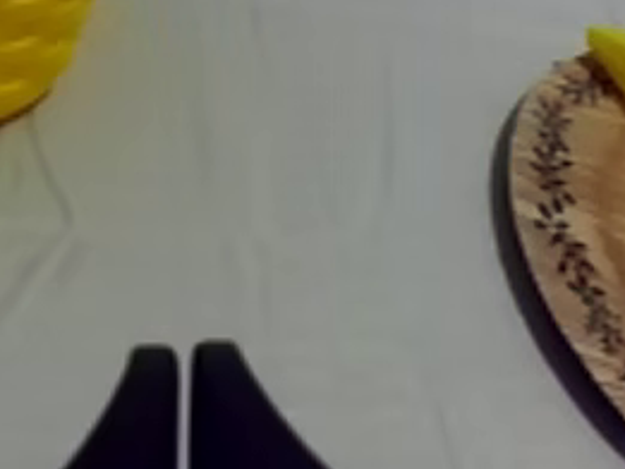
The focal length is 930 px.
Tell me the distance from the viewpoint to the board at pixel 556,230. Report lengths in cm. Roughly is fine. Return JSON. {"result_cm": 42}
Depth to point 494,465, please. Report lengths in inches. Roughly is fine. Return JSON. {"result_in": 13}
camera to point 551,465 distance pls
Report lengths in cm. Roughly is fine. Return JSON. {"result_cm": 34}
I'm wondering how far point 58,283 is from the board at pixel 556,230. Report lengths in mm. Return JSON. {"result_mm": 221}
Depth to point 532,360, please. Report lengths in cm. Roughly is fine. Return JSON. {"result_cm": 38}
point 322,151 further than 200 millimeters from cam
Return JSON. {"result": true}
